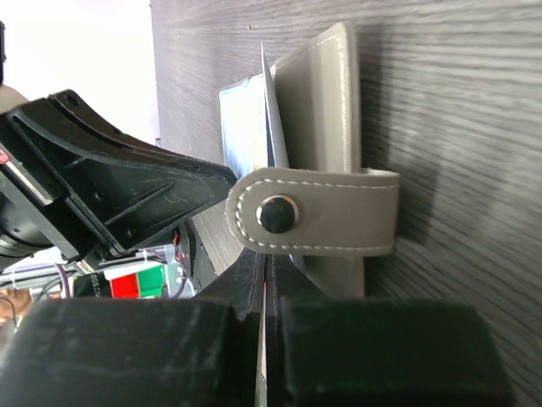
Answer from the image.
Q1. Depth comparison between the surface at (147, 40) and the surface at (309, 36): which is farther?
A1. surface at (147, 40)

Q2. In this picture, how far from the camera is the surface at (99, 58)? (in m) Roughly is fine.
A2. 0.63

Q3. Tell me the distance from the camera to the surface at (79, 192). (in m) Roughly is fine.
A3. 0.19

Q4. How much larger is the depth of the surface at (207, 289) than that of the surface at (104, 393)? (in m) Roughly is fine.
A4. 0.06

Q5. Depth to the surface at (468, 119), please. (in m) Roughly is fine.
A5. 0.08

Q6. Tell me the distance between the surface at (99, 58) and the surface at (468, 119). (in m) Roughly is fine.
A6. 0.72

